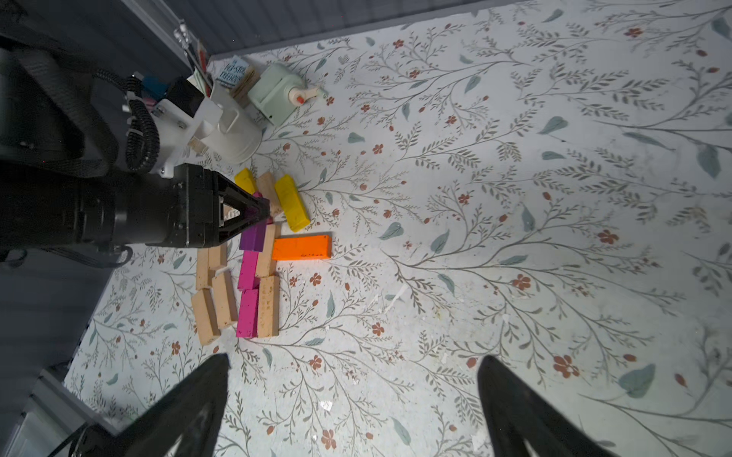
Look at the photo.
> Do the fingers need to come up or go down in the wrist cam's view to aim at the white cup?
Up
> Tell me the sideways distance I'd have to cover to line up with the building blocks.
Left 160 mm
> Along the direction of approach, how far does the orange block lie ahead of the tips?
248 mm
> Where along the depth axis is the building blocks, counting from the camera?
382 mm
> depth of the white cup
430 mm
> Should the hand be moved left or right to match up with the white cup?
Left
